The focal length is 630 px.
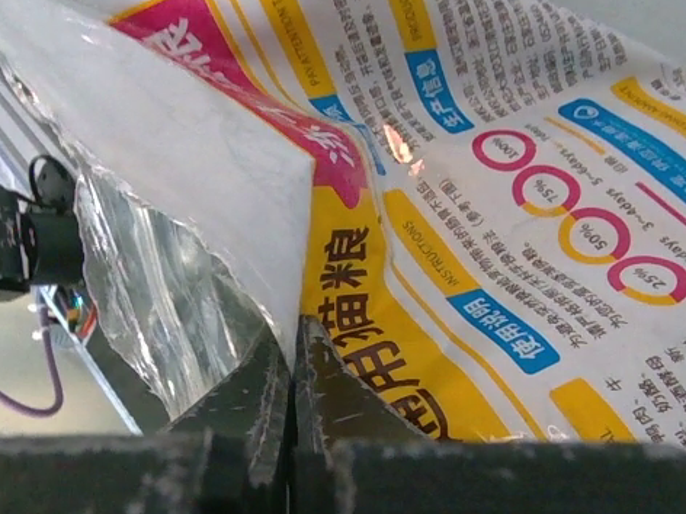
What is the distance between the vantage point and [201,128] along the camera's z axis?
0.431 feet

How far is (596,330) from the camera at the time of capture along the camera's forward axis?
158mm

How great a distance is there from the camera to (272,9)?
6.69 inches

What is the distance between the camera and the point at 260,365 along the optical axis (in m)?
0.11

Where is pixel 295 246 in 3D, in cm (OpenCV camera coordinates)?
(-1.0, -0.2, 13.2)

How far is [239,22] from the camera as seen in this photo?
16.9 cm

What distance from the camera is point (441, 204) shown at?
0.18m

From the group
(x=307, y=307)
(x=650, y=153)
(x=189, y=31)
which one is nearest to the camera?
(x=307, y=307)

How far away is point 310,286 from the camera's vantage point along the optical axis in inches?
5.78

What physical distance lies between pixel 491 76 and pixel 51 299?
0.51 m

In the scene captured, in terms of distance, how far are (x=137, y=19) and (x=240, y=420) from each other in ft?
0.41

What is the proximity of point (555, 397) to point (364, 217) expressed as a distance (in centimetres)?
6.2

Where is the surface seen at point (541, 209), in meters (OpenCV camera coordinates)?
(0.055, -0.013, 0.178)

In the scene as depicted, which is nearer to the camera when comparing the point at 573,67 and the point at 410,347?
the point at 410,347

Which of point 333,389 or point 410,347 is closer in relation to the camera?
point 333,389

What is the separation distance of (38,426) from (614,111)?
58.9 centimetres

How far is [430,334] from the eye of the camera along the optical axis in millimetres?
152

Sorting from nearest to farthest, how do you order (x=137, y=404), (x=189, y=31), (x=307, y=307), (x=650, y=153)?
(x=307, y=307), (x=189, y=31), (x=650, y=153), (x=137, y=404)

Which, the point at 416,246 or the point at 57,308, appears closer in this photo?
the point at 416,246

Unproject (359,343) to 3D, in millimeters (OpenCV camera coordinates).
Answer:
(4, 20, 147)

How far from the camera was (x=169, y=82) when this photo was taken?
5.26 inches

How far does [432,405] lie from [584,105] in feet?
0.39
